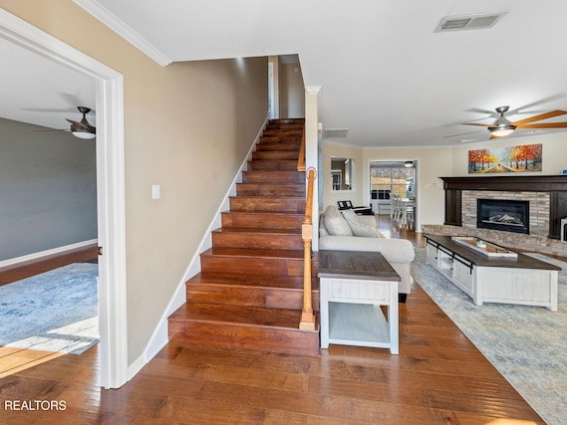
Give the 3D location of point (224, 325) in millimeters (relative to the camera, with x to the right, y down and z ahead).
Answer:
(-459, 897, 2176)

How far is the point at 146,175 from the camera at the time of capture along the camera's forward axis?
2.01 meters

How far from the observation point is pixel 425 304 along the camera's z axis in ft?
9.47

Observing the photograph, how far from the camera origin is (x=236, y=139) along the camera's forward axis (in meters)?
3.87

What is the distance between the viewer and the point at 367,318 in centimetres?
252

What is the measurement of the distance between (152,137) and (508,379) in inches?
117

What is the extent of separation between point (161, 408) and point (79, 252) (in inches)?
205

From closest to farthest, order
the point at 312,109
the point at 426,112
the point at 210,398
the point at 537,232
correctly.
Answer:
the point at 210,398, the point at 312,109, the point at 426,112, the point at 537,232

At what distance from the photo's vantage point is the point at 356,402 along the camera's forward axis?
1587 millimetres

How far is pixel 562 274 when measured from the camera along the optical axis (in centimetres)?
376

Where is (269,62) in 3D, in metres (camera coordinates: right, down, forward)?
(-0.31, -3.51, 6.35)

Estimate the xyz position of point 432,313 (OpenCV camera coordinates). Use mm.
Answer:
(1511, 1011, 2674)

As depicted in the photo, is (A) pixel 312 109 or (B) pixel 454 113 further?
(B) pixel 454 113

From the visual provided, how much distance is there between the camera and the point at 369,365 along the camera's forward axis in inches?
75.3

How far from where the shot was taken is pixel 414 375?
5.88 feet

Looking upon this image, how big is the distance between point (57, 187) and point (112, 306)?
509 cm

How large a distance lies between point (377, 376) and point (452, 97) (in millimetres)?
3250

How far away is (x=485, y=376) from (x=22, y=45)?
3189mm

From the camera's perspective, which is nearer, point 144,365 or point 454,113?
point 144,365

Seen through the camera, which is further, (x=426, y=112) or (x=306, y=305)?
(x=426, y=112)

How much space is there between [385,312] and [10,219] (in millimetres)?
5959

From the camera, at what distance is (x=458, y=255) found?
310 centimetres

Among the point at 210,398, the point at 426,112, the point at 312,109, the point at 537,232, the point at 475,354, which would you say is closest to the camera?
the point at 210,398
